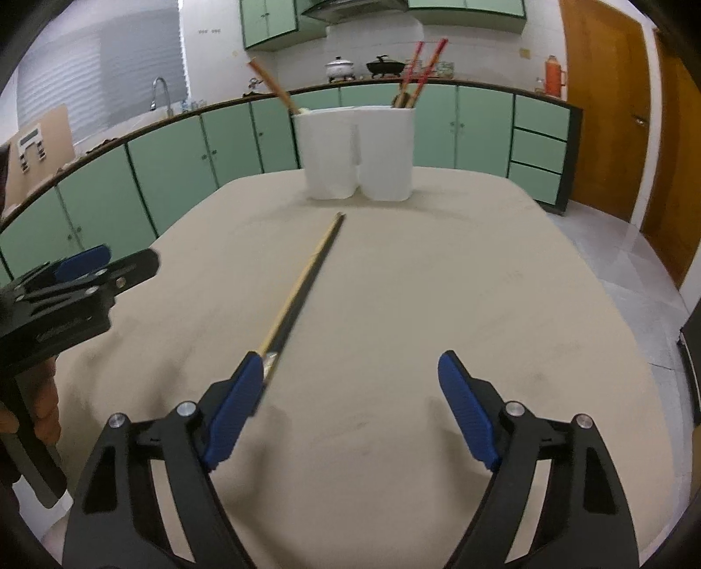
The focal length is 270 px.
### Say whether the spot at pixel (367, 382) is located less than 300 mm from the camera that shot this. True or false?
true

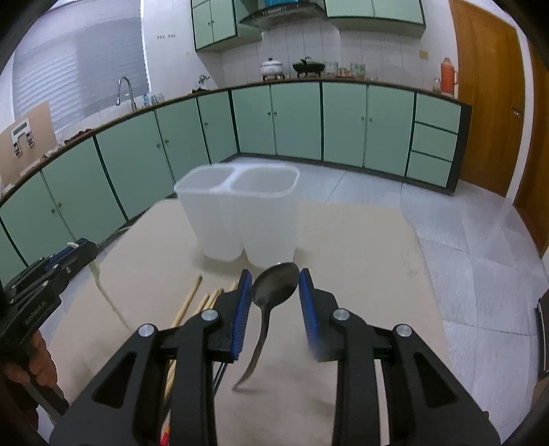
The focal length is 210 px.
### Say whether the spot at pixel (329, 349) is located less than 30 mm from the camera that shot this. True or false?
false

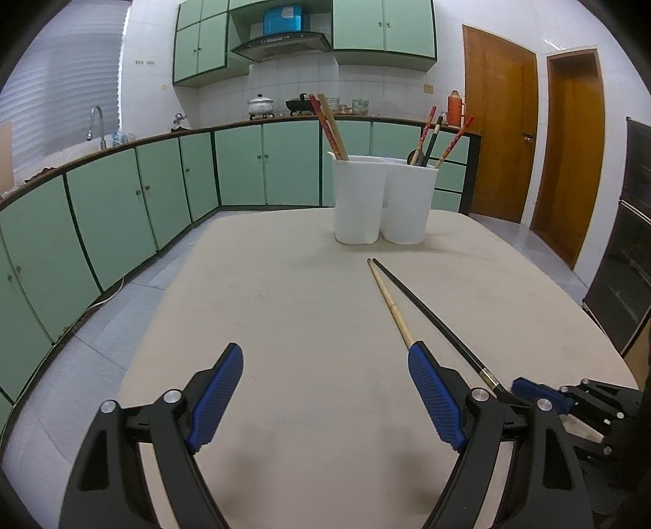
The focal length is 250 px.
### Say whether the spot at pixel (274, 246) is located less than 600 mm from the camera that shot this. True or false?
true

